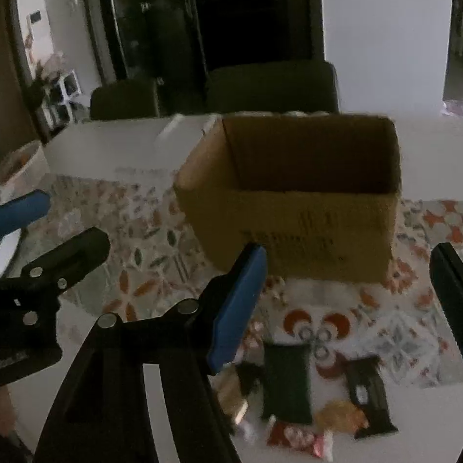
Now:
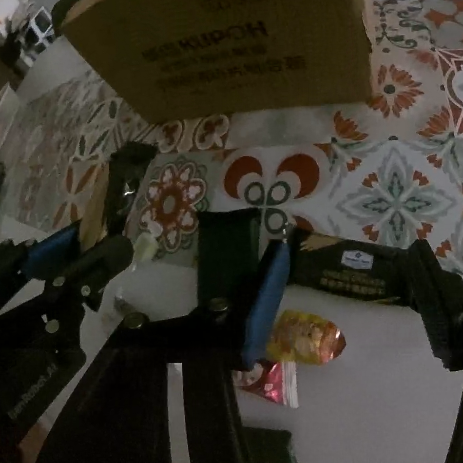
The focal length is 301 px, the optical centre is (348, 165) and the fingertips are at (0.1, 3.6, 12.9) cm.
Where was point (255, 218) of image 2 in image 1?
[308, 350]
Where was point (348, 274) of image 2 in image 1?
[369, 385]
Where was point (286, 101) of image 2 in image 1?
[328, 277]
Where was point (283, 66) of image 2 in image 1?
[335, 260]
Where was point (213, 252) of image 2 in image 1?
[279, 368]
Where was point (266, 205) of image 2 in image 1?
[315, 343]
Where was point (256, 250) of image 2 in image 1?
[308, 371]
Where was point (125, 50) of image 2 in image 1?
[228, 225]
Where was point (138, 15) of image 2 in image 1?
[250, 212]
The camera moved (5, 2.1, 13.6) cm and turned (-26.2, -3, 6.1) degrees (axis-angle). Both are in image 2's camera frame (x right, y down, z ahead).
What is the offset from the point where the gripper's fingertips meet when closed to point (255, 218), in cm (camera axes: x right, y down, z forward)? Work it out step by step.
Match in image 1: (308, 350)
Lens distortion: large, but it has little effect on this depth
Without the rotation = (308, 350) rotated by (26.2, 3, -6.1) degrees = (339, 195)
Parallax in x = 339 - 255 = 84 px
Pixels from centre = 339 - 348 = -9 px
Depth = (focal length * move right - pixels from centre * move ahead) / parallax = (301 * 5 - (-9) * 13.6) / 84 = (1505 - (-122.4)) / 84 = 1627.4 / 84 = 19.4 cm
Right of the camera ~ -6.3 cm
Down from the camera ~ 3.5 cm
From the fingertips = (right, down, depth) - fingertips = (-6.3, 3.5, 19.4) - (0.1, 3.6, 12.9) = (-6.4, -0.1, 6.5) cm
Between the fingers? no
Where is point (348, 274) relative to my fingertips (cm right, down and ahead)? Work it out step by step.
Match in image 1: (369, 385)
Lens distortion: too large to triangulate
Depth by eye ~ 16.6 cm
Right of the camera ~ 0.0 cm
Down from the camera ~ 6.3 cm
From the fingertips = (right, down, depth) - fingertips = (0.0, 6.3, 16.6) - (0.1, 3.6, 12.9) = (-0.1, 2.7, 3.7) cm
Between the fingers? no
